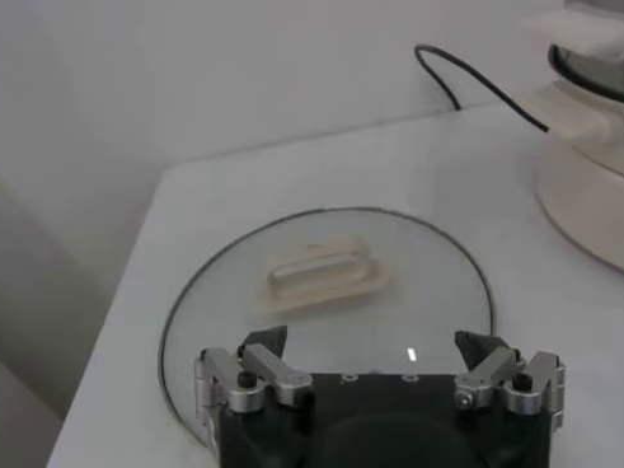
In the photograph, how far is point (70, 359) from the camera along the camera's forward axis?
85.2cm

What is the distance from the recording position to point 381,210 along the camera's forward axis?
450 millimetres

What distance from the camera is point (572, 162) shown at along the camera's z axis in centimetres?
34.0

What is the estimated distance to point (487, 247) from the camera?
385mm

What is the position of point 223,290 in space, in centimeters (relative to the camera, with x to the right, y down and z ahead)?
(-8.1, 5.2, 39.6)

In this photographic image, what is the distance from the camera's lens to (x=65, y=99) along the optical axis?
0.57 metres

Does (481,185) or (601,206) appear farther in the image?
(481,185)

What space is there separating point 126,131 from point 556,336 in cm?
57.9

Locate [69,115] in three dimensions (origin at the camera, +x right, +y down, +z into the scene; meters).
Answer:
(-0.321, -0.158, 0.585)

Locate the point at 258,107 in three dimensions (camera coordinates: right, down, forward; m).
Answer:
(-0.074, -0.179, 0.602)

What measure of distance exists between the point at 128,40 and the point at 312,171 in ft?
0.91

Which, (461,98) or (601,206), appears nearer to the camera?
(601,206)

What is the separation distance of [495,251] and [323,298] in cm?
17.4

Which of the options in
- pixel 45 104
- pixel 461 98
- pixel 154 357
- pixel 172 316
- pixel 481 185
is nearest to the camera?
pixel 154 357

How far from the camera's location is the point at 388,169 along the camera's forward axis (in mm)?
523

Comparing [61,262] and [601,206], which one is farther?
[61,262]

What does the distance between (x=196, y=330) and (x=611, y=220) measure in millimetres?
355

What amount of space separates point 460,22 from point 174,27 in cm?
37.4

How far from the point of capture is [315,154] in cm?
58.9

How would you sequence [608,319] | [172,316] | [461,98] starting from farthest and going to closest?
1. [461,98]
2. [172,316]
3. [608,319]

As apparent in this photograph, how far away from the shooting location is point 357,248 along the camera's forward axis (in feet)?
1.05

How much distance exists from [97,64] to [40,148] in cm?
15.0

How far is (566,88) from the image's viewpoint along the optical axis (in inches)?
12.41
